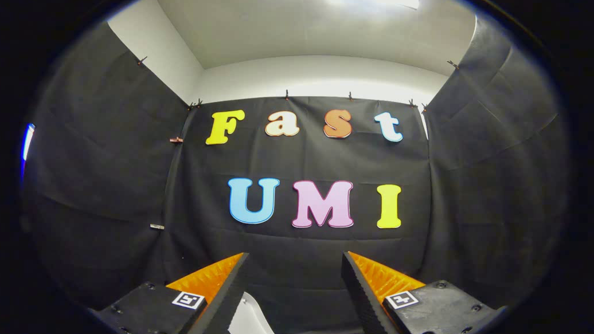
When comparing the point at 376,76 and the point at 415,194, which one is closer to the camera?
the point at 415,194

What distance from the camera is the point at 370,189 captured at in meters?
1.038

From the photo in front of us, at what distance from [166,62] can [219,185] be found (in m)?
2.048

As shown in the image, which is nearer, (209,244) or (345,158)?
(209,244)

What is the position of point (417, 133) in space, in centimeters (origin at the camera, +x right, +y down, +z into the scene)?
(95.8, -32.4, 126.3)

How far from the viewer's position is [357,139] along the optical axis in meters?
1.248

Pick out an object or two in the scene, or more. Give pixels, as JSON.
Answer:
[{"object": "toilet lid", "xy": [249, 324]}]

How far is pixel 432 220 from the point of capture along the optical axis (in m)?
0.901

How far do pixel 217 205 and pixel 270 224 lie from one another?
1.126 feet

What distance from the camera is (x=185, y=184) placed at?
3.520ft

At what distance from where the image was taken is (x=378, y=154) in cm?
117.0

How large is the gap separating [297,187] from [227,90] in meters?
1.552

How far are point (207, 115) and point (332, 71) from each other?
58.03 inches

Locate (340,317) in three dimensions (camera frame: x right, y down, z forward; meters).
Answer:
(0.241, 0.937, 0.684)

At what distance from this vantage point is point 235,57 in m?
2.221

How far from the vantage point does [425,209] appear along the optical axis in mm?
955

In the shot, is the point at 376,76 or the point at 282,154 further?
the point at 376,76

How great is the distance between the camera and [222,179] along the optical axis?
109.1 centimetres
